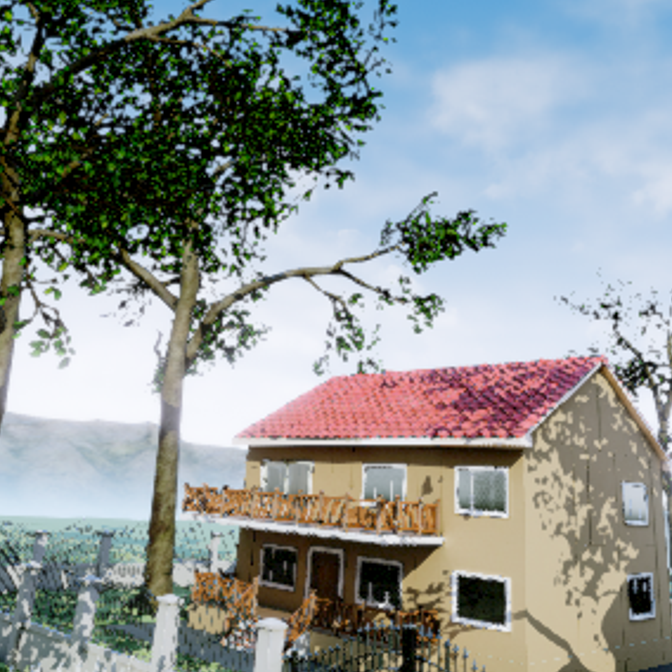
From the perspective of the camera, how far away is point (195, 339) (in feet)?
113

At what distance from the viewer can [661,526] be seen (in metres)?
29.8

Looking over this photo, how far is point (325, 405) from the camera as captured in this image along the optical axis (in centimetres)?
3211

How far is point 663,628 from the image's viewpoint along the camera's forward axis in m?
28.9

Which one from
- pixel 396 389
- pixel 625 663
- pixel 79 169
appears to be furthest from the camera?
pixel 396 389

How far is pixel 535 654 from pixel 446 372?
448 inches

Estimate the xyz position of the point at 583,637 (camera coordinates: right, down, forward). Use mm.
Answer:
(7595, 8902, 24791)

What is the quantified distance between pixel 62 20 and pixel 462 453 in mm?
17430

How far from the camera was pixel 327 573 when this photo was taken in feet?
93.0

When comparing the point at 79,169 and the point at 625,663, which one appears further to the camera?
the point at 625,663

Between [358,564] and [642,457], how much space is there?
1139 centimetres

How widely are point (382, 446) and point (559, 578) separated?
6965 millimetres

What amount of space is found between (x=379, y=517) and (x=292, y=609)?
788 centimetres

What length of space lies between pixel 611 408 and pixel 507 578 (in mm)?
8203

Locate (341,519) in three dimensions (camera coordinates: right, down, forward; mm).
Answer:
(227, 5309, 24267)

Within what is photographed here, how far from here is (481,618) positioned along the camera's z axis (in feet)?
77.8

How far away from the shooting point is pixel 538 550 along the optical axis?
925 inches

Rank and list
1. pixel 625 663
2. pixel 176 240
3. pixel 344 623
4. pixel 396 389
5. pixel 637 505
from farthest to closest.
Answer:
1. pixel 396 389
2. pixel 637 505
3. pixel 625 663
4. pixel 344 623
5. pixel 176 240

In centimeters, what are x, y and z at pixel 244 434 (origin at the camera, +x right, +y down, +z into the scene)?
(-368, 372, 3231)

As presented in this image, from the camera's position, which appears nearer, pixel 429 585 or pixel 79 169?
pixel 79 169

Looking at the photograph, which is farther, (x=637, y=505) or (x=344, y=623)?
(x=637, y=505)

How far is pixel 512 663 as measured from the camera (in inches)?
896

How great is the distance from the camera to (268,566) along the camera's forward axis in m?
30.5
